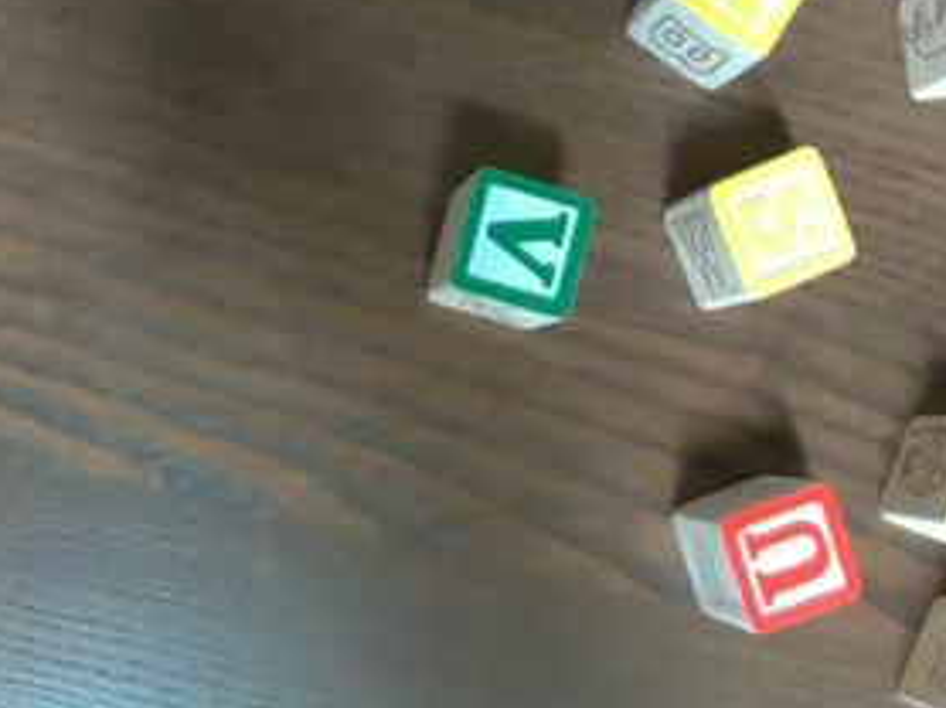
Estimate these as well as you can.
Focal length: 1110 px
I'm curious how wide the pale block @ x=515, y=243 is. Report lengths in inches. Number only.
1.3
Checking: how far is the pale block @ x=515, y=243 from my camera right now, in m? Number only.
0.263
